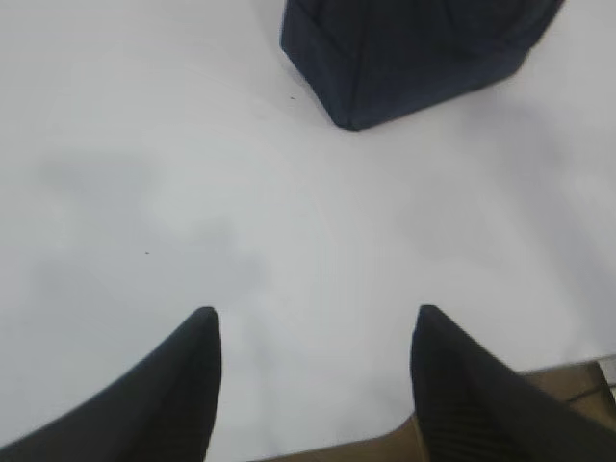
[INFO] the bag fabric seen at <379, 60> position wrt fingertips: right 5.0 cm, up 5.3 cm, forward 27.8 cm
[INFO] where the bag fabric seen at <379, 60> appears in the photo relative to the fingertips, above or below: above
